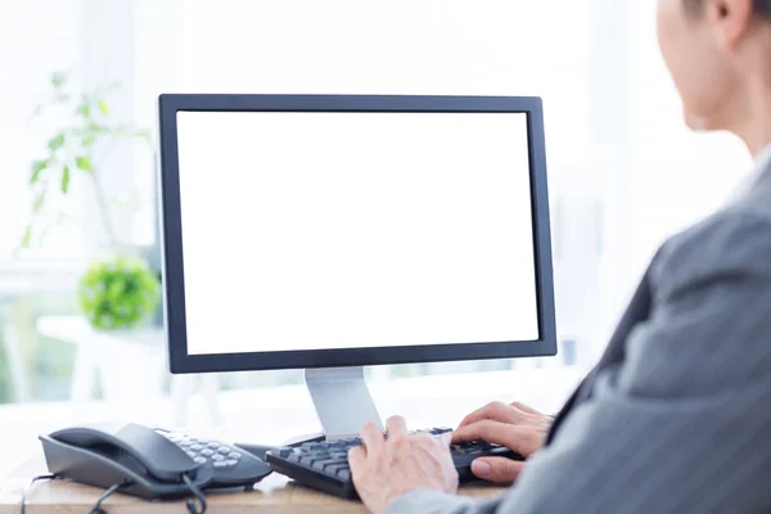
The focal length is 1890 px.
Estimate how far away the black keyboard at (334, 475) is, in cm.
207.5
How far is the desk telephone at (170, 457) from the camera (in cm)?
204.5
